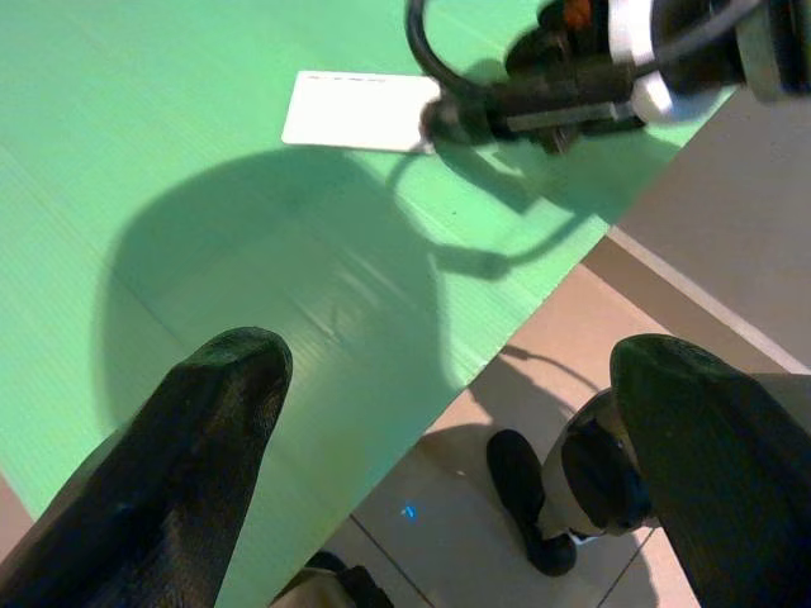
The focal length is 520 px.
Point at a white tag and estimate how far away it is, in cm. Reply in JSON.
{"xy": [338, 108], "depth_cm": 29.0}
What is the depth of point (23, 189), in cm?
26.7
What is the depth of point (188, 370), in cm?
7.5
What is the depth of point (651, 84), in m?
0.162
